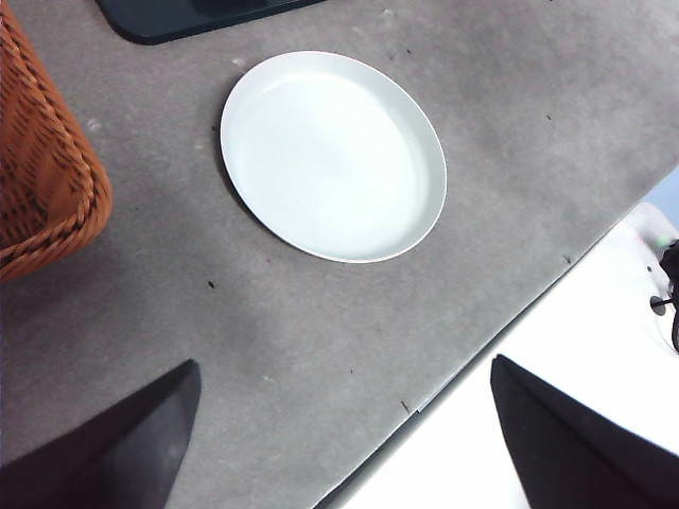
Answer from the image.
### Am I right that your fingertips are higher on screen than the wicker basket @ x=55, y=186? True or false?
False.

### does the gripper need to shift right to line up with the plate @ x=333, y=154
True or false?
False.

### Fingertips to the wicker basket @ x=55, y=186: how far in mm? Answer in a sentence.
The wicker basket sits 234 mm from the gripper's fingertips.

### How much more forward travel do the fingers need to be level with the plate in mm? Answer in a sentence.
Counting only the direction the gripper points, the plate is ahead of the jaw tips by 292 mm.

